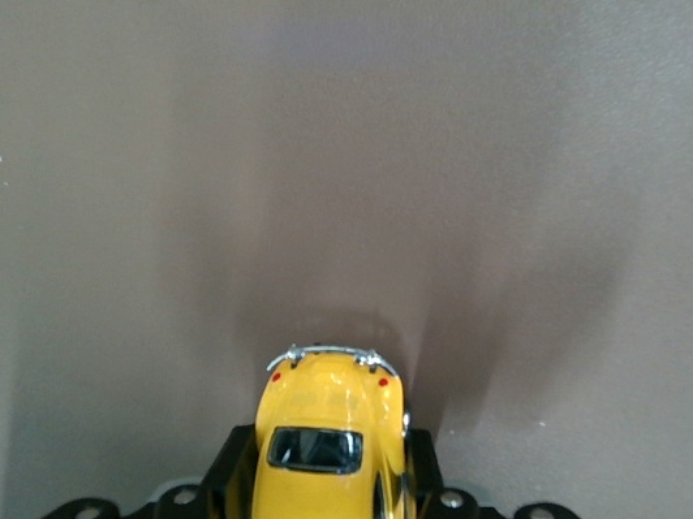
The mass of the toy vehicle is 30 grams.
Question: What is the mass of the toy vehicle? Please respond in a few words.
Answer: 30 grams

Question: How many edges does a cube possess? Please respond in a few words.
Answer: Twelve edges

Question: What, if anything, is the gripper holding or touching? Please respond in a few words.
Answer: A yellow toy car

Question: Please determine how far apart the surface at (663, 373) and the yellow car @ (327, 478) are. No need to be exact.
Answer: approx 10 centimeters

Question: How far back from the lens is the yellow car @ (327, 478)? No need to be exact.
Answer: Close to 13 centimeters.

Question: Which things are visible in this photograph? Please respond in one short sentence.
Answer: A yellow toy car, a black gripper and a plain grey surface are visible.

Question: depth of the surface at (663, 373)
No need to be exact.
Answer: Close to 14 centimeters.

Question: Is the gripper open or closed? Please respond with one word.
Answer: Closed

